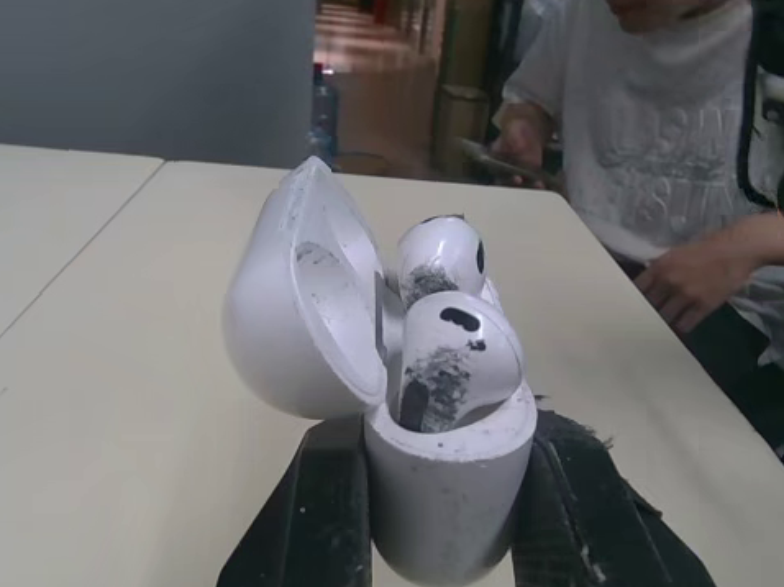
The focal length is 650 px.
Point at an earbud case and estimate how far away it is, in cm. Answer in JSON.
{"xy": [320, 297], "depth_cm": 7.6}
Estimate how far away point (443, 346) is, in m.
0.069
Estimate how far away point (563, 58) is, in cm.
99.4
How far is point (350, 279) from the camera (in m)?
0.083
